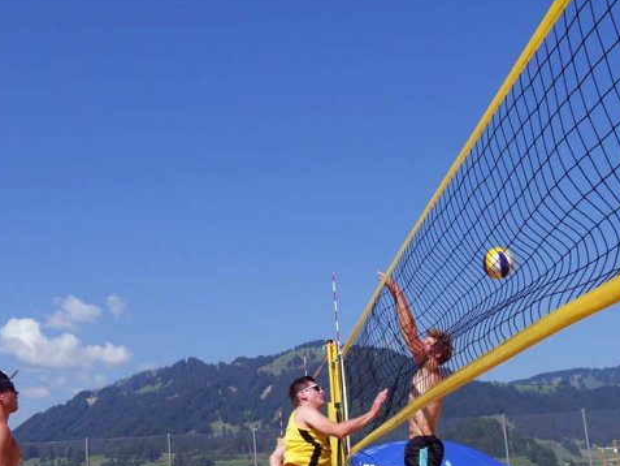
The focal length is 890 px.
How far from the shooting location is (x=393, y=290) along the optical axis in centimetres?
626

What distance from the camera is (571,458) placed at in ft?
67.7

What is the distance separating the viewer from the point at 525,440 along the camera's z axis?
20.8 m

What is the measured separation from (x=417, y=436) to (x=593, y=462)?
15.4m

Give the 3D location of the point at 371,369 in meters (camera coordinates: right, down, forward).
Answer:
(0.47, 1.08, 7.16)

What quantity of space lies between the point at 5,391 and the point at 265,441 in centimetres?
1578

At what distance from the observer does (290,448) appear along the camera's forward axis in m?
4.88

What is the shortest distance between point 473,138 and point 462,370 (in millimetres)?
1284

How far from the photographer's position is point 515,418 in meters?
20.7

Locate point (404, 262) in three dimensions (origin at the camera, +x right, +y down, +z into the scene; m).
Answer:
(0.65, 0.21, 6.30)

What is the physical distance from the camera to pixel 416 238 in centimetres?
603

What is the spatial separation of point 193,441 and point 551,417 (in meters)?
8.24

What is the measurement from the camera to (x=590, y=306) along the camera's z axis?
3025 millimetres

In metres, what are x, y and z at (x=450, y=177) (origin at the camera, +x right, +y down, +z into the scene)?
(0.79, -0.32, 5.23)

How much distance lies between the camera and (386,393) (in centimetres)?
474

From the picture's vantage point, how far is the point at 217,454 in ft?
65.6
